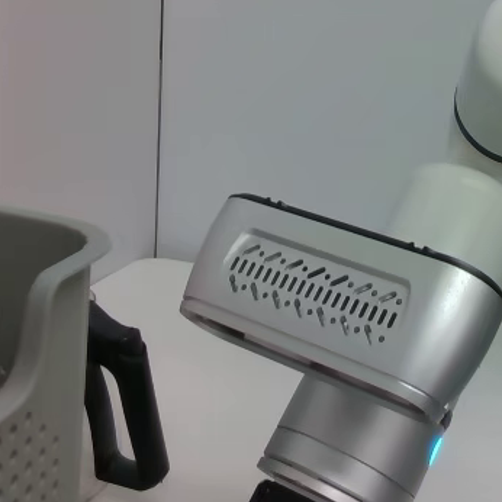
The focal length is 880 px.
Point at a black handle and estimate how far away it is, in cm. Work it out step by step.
Pixel: (116, 348)
Edges: (108, 316), (135, 489)
Span in the image = √((135 − 108)² + (489 − 316)²) = 175 px
Actual span ≈ 9.8 cm
Distance = focal length × actual span ÷ span in the image = 880 × 9.8 ÷ 175 = 49.3 cm
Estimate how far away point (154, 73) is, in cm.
88.4
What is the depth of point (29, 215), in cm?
39.2
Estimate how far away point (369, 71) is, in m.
0.852
